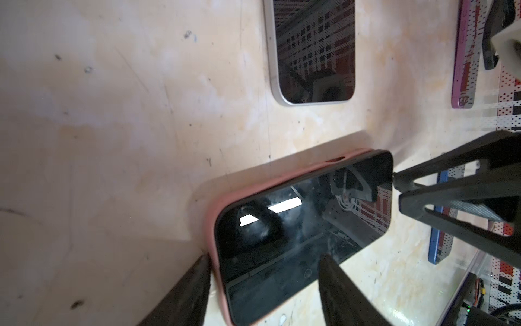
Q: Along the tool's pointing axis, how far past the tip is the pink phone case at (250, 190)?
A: Looks like 0.023 m.
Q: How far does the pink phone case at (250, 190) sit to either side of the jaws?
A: About 0.006 m left, I think.
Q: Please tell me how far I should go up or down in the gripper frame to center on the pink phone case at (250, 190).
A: That's 0.029 m up, gripper frame.
